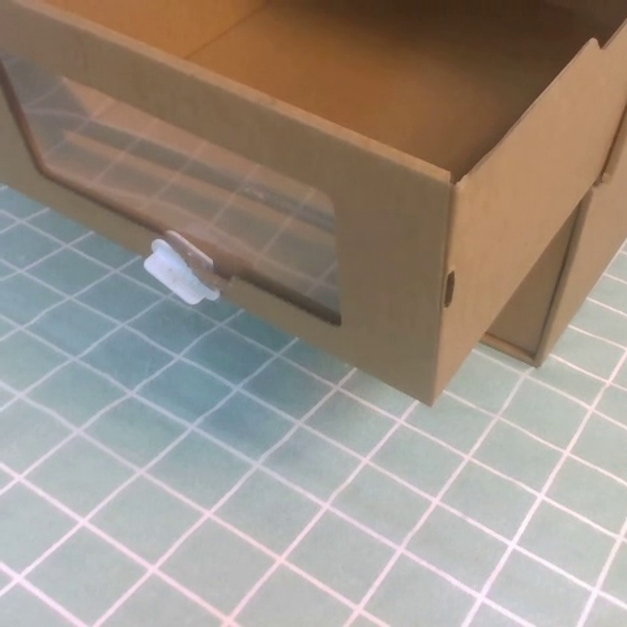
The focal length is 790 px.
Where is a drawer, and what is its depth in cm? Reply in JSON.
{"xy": [361, 166], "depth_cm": 25.6}
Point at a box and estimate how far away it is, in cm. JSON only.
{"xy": [538, 312], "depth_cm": 51.3}
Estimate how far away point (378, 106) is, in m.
0.477
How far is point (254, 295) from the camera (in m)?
0.355
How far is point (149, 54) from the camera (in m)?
0.281
